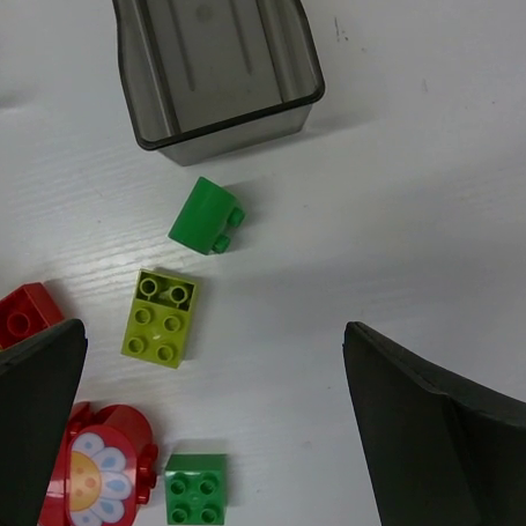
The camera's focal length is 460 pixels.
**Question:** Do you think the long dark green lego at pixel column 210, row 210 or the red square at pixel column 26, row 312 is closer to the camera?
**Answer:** long dark green lego

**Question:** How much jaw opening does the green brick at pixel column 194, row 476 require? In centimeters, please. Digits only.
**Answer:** 3.2

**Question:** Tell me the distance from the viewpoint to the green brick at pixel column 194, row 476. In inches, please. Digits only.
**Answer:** 9.5

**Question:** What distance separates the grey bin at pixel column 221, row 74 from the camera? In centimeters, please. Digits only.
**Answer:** 24.5

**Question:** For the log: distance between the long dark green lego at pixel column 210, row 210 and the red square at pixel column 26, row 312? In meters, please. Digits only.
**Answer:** 0.117

